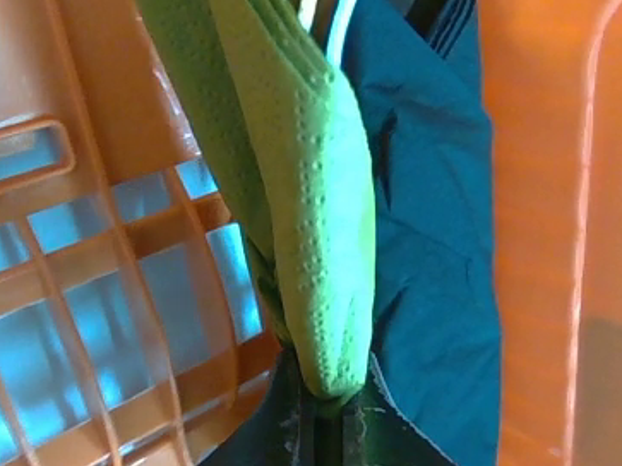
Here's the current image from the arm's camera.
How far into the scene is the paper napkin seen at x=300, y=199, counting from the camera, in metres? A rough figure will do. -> 0.10 metres.
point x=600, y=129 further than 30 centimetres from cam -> Nope.
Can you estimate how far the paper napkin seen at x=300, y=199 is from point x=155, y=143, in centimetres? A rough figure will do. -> 6 centimetres.
